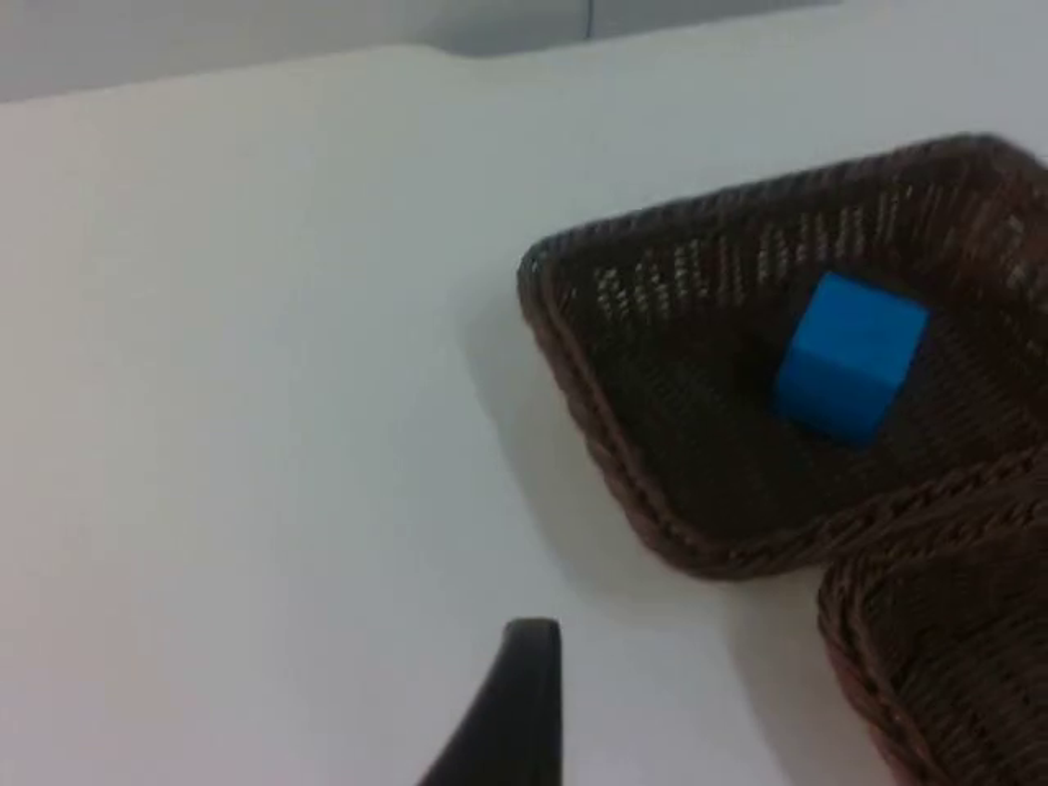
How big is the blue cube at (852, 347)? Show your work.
Actual span ~ 6.8 cm
Edge pixels: (819, 430), (875, 290)
Span in pixels = sqrt((875 - 819)**2 + (430 - 290)**2) = 151 px
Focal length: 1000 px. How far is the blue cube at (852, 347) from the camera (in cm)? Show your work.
Distance from the camera = focal length * actual span / span in pixels = 1000 * 6.8 / 151 = 45.0 cm
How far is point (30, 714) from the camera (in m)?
0.403
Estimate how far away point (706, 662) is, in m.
0.426
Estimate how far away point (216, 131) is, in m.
0.611
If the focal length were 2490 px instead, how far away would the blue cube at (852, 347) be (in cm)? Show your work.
Distance from the camera = focal length * actual span / span in pixels = 2490 * 6.8 / 151 = 112.1 cm
